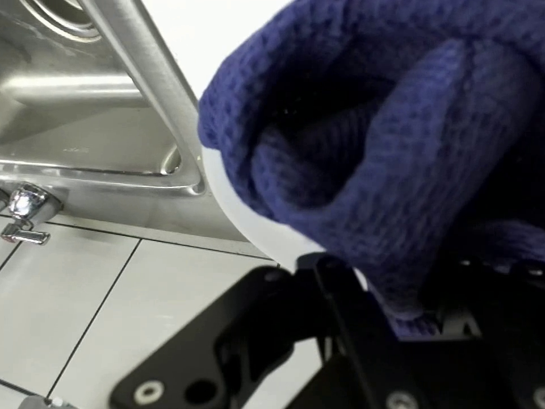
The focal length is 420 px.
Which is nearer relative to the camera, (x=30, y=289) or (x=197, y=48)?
(x=197, y=48)

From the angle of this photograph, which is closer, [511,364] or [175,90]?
[511,364]

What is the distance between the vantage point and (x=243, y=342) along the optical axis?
10.0cm

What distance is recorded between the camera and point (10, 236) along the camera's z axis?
0.489 m

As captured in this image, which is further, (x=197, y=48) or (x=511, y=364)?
(x=197, y=48)

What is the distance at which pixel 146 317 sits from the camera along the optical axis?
0.464 meters

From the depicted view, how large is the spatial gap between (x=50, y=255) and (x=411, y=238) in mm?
556

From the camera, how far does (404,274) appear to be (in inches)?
4.31

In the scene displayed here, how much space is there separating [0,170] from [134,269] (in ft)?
0.621

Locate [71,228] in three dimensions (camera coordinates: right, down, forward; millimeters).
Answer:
(-262, 32, 562)

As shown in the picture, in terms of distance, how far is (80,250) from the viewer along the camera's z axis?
0.542 metres

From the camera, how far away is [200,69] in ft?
0.840

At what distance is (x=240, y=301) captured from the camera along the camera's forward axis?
0.356 feet

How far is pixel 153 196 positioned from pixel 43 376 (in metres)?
0.237

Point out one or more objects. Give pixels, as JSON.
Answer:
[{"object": "cloth", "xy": [431, 130]}]

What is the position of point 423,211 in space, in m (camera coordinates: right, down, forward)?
(0.037, 0.002, 0.100)

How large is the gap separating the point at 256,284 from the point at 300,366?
1.035ft

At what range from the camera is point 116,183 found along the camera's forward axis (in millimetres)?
412
